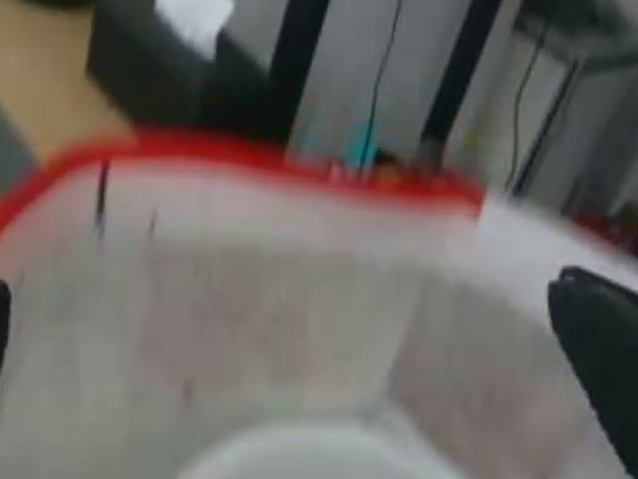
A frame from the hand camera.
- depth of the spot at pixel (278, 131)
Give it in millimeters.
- Somewhere near 910 millimeters.
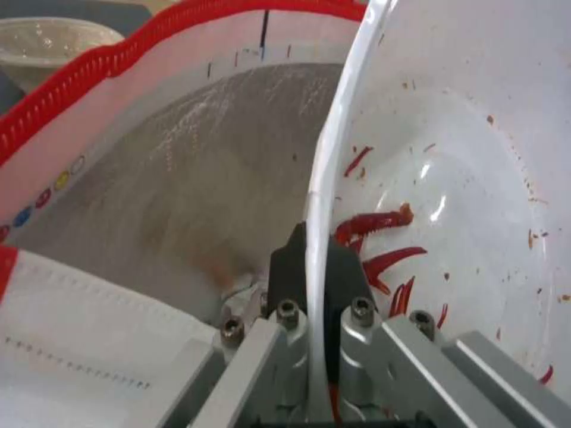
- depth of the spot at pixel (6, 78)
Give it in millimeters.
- Somewhere near 483 millimeters.
